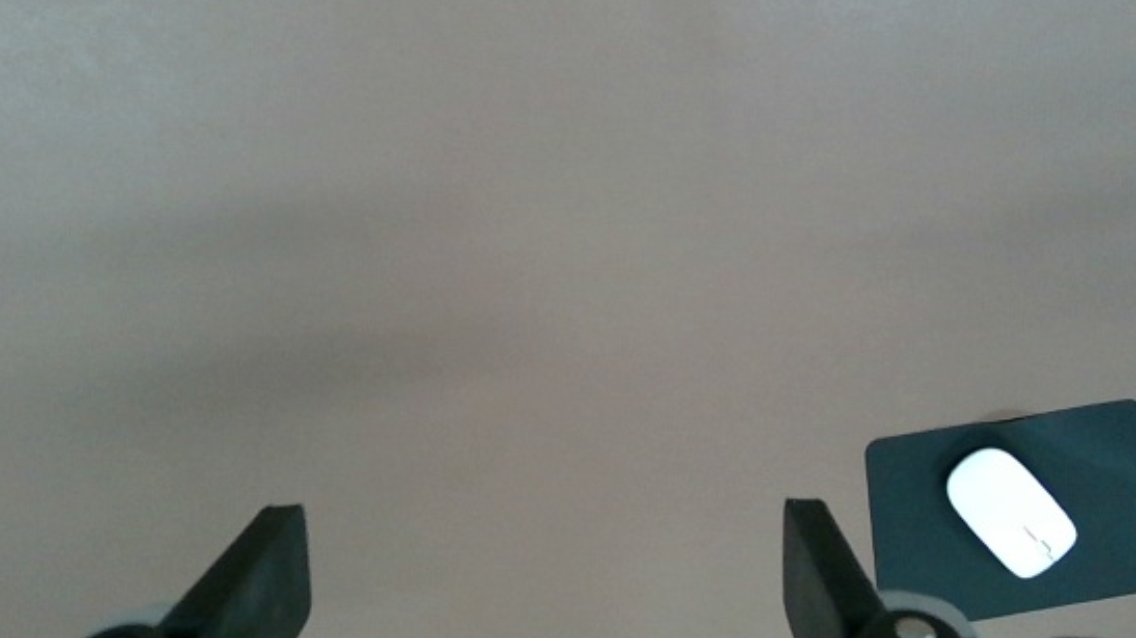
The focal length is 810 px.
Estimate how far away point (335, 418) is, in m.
0.548
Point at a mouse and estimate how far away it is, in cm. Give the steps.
Pixel: (1010, 508)
Endpoints: (979, 537), (1040, 483)
Apparent span = √((1040 - 979)² + (537 - 483)²) = 81 px
True span ≈ 5.7 cm
Distance = focal length · true span / apparent span = 810 · 5.7 / 81 = 57.0 cm
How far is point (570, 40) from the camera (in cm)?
50.9
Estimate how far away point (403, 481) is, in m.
0.559
